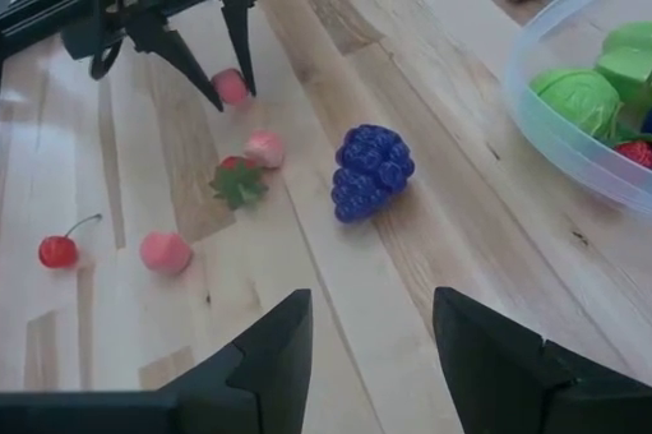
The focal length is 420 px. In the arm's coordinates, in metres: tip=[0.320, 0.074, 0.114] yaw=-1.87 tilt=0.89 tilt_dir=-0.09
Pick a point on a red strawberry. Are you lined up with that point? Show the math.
Red strawberry: at (237, 181)
Spot straight below the gripper: (414, 384)
Error right in the picture ≈ -0.108 m
Error up in the picture ≈ 0.134 m
Picture right, in the arm's axes = (cos(yaw), sin(yaw)) = (cos(-1.87), sin(-1.87)) = (-0.295, -0.956)
Picture up, in the arm's axes = (-sin(yaw), cos(yaw)) = (0.956, -0.295)
Move = error right × picture right + error up × picture up = -0.108 × (-0.295, -0.956) + 0.134 × (0.956, -0.295) = (0.160, 0.064) m
Target = tip + move = (0.320, 0.074) + (0.160, 0.064) = (0.480, 0.138) m
Length of the move = √(0.160² + 0.064²) = 0.172 m
Lined up (within 0.02 m)? 0.172 ≥ 0.02, so no
